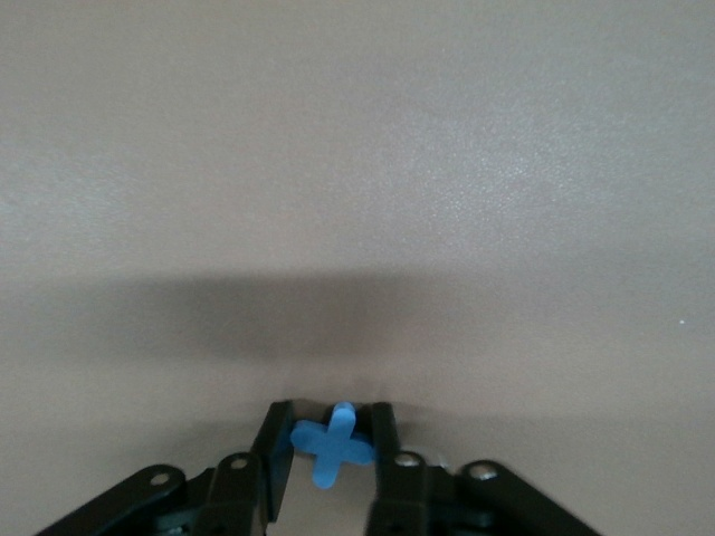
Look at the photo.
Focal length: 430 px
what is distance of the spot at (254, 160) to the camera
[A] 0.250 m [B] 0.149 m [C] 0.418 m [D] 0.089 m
[B] 0.149 m

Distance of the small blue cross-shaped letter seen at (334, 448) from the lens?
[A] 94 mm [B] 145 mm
[B] 145 mm

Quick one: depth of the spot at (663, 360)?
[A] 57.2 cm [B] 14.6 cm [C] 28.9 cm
[B] 14.6 cm

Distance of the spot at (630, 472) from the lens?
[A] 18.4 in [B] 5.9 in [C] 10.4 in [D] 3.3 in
[B] 5.9 in

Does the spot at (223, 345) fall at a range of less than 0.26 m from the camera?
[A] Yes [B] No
[A] Yes

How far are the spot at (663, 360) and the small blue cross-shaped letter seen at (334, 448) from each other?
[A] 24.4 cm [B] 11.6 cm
[B] 11.6 cm

